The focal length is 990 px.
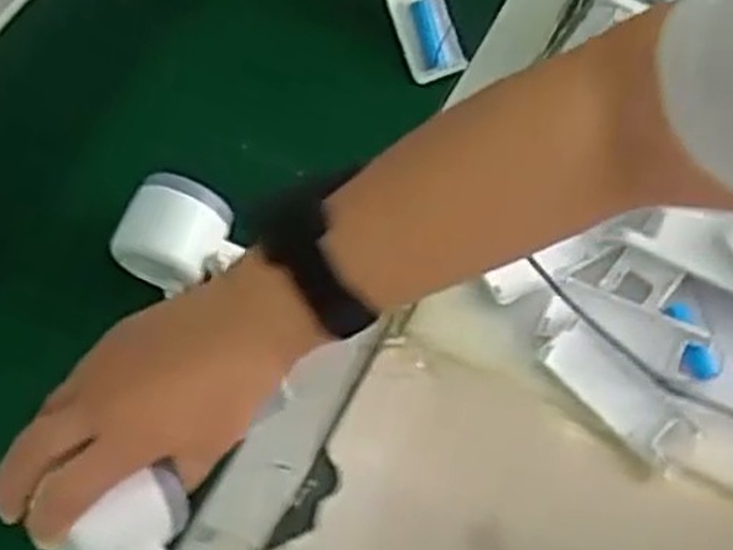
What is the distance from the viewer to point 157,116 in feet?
2.42

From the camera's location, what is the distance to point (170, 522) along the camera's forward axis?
1.591ft

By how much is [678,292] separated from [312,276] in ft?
0.94

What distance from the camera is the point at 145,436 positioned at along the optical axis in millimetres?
454

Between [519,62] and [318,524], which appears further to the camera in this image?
[519,62]

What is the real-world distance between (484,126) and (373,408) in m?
0.24

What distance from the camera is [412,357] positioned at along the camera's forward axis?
61.0cm

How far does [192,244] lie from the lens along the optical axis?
23.65 inches

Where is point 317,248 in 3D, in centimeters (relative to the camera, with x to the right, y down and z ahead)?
(-2.1, -1.2, 44.0)

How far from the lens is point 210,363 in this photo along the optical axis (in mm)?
454

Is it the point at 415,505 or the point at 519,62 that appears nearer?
the point at 415,505

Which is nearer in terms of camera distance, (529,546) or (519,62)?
(529,546)

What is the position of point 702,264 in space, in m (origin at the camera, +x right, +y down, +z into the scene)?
(0.210, -0.006, 0.613)

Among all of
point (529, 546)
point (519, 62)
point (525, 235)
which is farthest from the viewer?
point (519, 62)

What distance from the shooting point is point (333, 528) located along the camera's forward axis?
0.58 metres

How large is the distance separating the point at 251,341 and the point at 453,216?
0.11m

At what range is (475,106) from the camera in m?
0.42

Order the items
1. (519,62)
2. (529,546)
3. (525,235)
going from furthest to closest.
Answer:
(519,62)
(529,546)
(525,235)

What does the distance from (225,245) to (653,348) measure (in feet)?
0.88

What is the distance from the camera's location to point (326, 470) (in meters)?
0.59

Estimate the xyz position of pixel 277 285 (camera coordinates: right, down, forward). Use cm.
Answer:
(-4.0, 0.4, 45.1)

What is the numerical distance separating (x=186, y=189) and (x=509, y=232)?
243 mm
